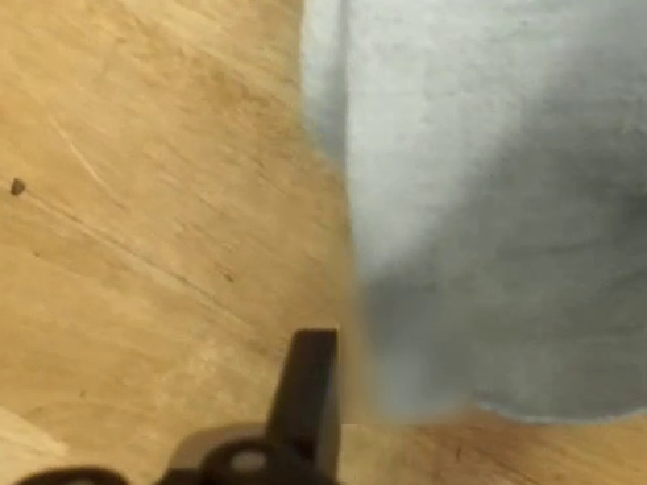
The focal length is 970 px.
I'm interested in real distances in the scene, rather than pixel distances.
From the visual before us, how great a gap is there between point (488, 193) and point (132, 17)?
19.2 centimetres

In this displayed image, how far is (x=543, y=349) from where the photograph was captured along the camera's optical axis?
0.551ft

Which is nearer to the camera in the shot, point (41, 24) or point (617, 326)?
point (617, 326)

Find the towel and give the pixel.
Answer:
[600,17]

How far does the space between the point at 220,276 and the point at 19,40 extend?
101 mm

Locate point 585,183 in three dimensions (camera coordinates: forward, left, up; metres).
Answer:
(0.160, -0.044, 0.010)

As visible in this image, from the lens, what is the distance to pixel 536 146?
15.8 centimetres

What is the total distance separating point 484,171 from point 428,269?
0.020 m

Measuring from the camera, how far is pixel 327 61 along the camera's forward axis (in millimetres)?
168

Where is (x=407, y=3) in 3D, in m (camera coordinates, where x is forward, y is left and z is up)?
(0.155, -0.014, 0.039)

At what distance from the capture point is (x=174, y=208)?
33.7cm

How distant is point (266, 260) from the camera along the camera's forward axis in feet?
1.113

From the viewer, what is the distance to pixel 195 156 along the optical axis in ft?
1.084

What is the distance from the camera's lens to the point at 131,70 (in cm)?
32.4

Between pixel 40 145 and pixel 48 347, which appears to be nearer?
pixel 40 145

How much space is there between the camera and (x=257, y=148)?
32.7cm

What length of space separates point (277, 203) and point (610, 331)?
0.183 metres

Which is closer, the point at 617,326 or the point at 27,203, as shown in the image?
the point at 617,326
